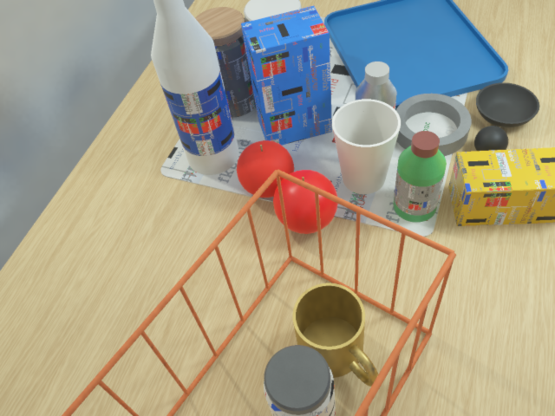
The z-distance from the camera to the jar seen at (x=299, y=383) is 461 mm.
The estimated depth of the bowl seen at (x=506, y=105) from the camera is 779 mm.
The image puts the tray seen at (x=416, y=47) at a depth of 878 mm.
